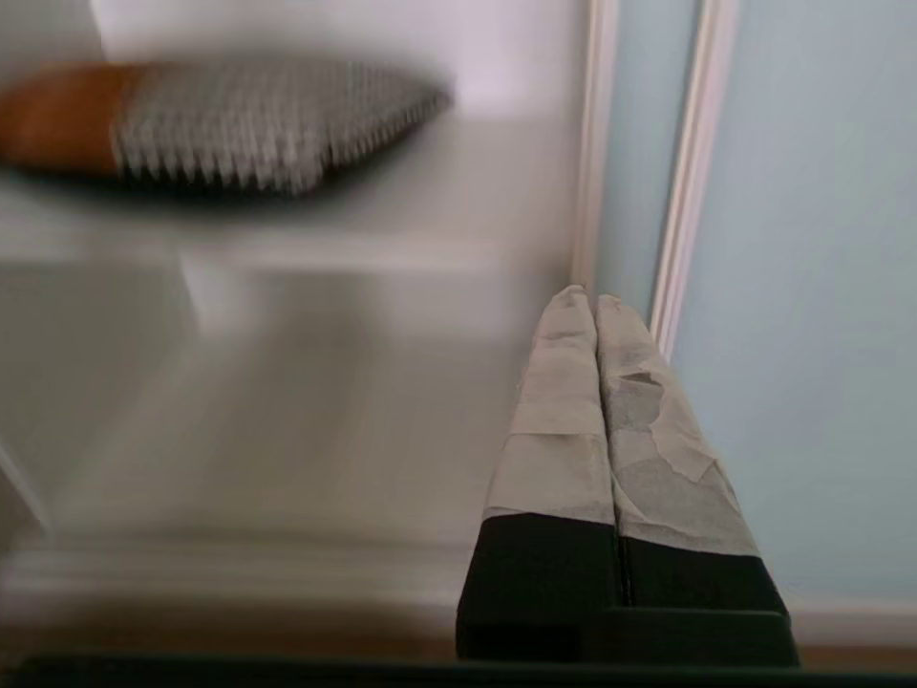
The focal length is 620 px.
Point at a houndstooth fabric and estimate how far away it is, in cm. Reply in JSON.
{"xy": [250, 125], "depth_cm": 56.2}
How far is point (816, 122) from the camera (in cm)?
41.5
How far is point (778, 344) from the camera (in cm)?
52.4
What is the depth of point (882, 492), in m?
0.628
